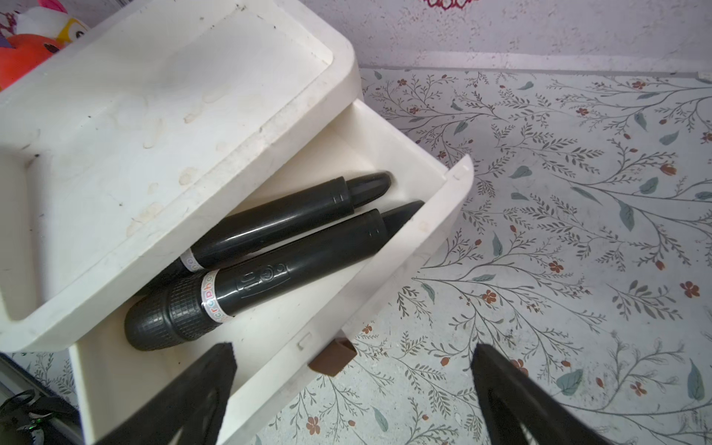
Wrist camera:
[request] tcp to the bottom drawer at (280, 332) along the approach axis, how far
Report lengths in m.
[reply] Looks like 0.07m.
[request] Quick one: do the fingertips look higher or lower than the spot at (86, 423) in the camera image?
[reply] In the camera image, the fingertips appear higher than the spot at (86, 423).
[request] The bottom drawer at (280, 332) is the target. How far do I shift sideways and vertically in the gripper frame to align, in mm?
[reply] The gripper should go 59mm to the left and 76mm down.
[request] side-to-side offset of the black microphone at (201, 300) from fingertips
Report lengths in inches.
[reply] Looks like 4in to the left.
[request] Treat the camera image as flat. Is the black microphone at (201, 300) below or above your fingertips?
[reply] The black microphone at (201, 300) appears above the fingertips in the camera image.
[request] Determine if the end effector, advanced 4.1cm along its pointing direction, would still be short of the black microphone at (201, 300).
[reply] yep
